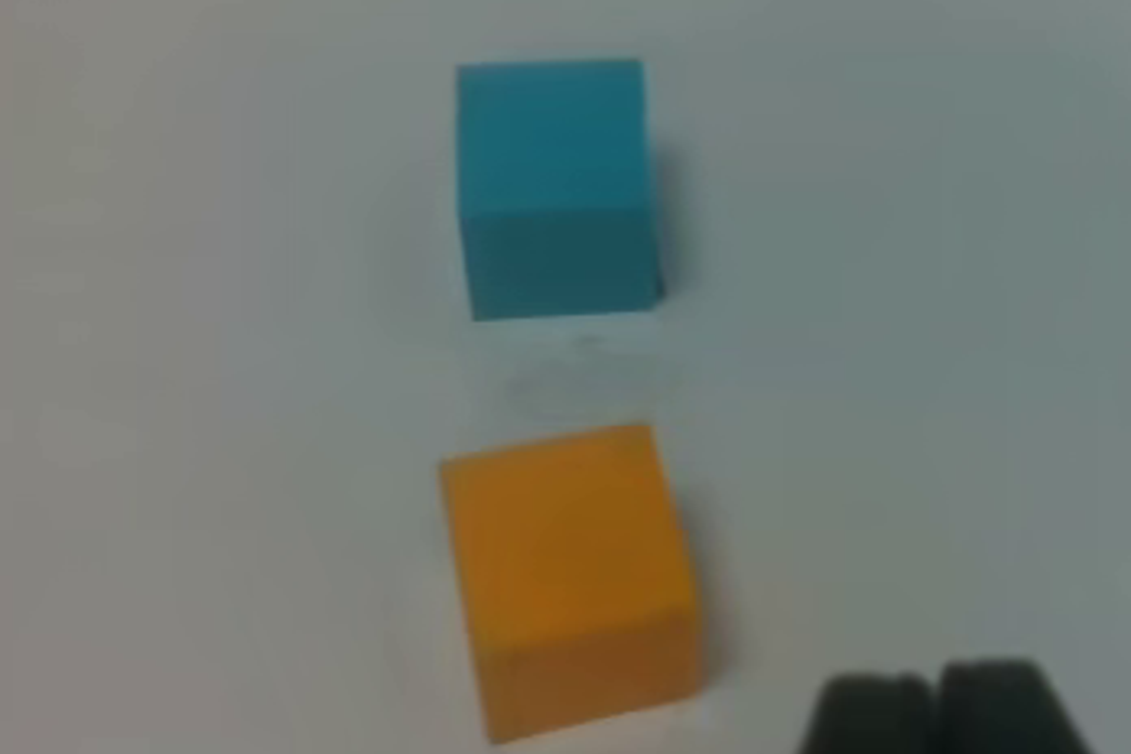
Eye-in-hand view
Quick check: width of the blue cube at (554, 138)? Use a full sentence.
Edge to edge, the blue cube at (554, 138) spans 3.9 cm.
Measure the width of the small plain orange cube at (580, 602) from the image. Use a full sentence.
Edge to edge, the small plain orange cube at (580, 602) spans 4.0 cm.
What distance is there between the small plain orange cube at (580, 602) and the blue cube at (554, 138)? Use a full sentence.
The real-world distance between the small plain orange cube at (580, 602) and the blue cube at (554, 138) is approximately 11.2 cm.
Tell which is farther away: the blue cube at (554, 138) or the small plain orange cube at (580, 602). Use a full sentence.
Between the blue cube at (554, 138) and the small plain orange cube at (580, 602), the object deeper in the scene is the blue cube.
